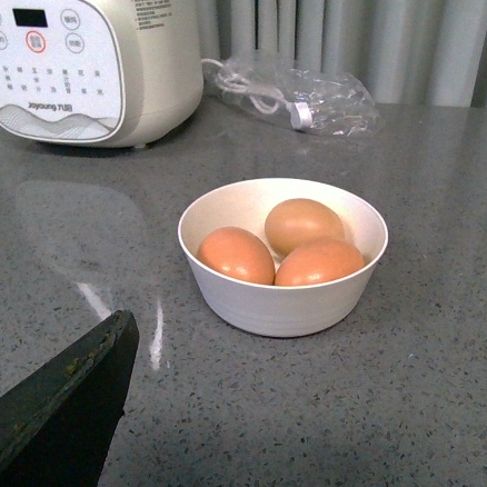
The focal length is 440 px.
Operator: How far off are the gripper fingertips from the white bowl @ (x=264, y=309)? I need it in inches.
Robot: About 4.7 in.
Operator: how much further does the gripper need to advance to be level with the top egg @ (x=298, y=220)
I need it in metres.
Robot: Around 0.161 m forward.
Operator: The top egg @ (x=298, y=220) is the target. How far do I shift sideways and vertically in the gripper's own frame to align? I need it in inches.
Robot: It's 0.3 in right and 2.5 in down.
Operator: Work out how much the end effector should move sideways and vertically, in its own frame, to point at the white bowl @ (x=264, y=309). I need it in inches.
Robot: It's 0.5 in left and 2.9 in down.
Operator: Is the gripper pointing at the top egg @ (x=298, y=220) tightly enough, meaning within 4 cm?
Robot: No
